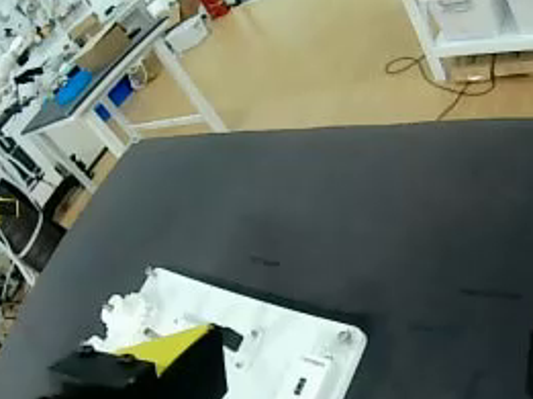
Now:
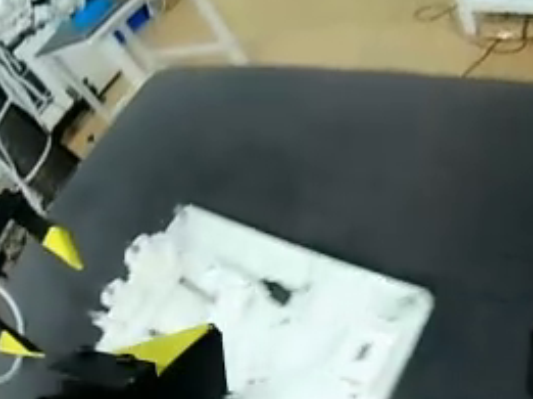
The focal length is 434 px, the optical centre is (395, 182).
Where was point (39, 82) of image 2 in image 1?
[28, 159]
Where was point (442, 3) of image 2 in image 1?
[410, 53]
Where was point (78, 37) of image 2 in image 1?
[62, 114]
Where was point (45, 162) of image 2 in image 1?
[37, 238]
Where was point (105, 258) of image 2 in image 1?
[83, 320]
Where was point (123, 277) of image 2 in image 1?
[100, 334]
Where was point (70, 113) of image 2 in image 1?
[60, 190]
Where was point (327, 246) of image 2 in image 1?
[275, 293]
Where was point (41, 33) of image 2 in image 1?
[27, 110]
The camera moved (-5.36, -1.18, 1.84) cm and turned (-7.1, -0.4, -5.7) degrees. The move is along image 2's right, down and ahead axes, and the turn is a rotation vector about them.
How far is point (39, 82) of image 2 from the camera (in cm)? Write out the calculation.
Match in image 1: (28, 159)
Lens distortion: too large to triangulate
Depth ≈ 213.7 cm
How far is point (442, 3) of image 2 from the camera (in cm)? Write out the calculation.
Match in image 1: (410, 53)
Lens distortion: too large to triangulate
Depth ≈ 173.3 cm
